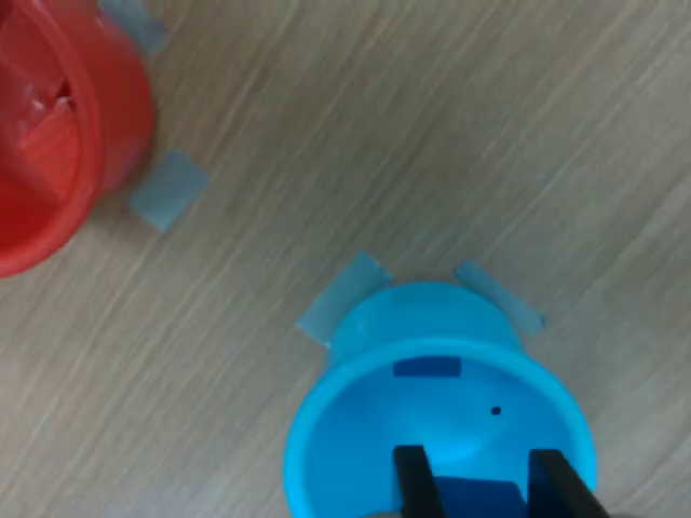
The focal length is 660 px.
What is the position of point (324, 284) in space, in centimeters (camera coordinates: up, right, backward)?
(-1.0, -0.8, -27.4)

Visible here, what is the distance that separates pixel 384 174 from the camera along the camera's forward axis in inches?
10.13

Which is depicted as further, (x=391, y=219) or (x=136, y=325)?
(x=136, y=325)

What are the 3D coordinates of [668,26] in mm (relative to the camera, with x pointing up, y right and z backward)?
(83, 114, -235)

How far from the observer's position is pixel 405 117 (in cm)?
25.0

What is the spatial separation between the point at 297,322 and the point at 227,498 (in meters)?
0.096

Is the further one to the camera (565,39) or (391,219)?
(391,219)

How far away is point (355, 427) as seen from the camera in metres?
0.274

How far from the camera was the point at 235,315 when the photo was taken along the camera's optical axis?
280 millimetres

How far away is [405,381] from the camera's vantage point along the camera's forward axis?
0.920 ft

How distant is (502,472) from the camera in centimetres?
26.6

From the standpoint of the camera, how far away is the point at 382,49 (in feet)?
0.797

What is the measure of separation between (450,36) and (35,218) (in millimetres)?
165

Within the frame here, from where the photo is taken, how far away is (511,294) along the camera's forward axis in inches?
10.63

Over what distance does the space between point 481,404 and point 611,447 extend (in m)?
0.063

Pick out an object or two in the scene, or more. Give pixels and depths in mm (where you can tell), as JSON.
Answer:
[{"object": "blue bin", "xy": [432, 416], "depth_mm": 284}, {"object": "dark blue cube", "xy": [475, 499]}, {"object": "red bin", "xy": [104, 119], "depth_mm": 188}]

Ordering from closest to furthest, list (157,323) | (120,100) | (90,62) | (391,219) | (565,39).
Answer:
(90,62), (120,100), (565,39), (391,219), (157,323)

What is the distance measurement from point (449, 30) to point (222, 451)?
0.668ft
